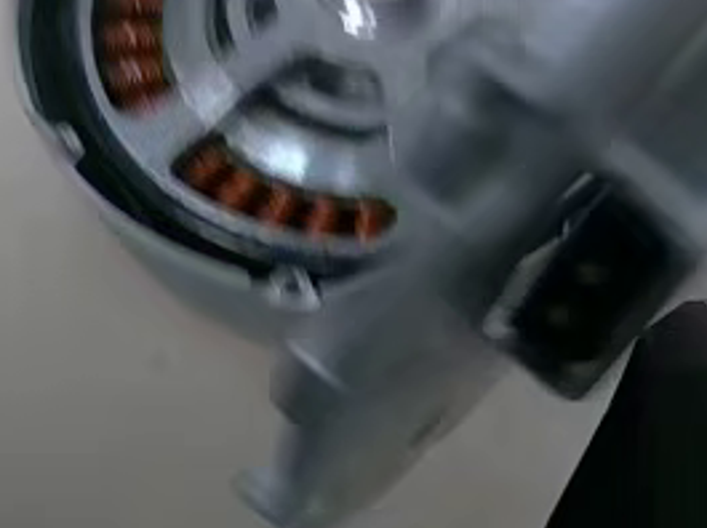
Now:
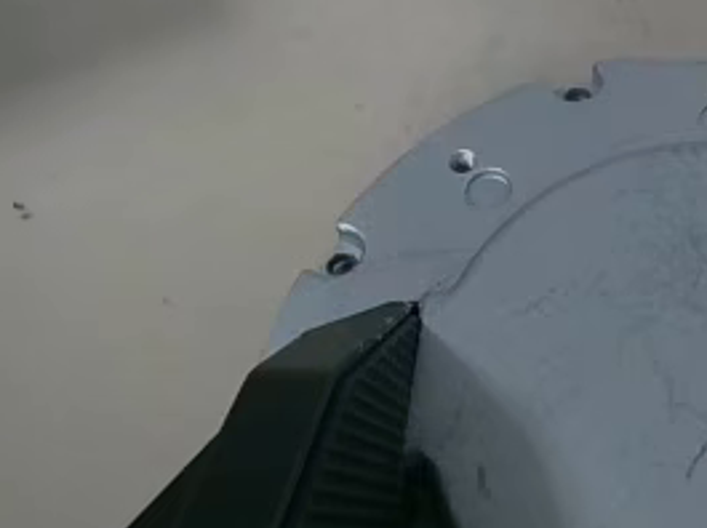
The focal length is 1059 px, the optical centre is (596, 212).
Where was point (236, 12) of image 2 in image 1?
out of view
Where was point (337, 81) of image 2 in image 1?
out of view
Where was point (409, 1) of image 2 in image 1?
out of view
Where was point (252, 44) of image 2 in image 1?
out of view
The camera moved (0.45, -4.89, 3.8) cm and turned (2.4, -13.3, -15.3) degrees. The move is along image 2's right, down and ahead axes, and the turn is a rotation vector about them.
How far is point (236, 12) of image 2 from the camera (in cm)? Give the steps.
Match in image 1: out of view, so can't triangulate
Depth: about 16.2 cm
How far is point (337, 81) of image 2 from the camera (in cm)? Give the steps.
Match in image 1: out of view, so can't triangulate
Depth: about 15.6 cm
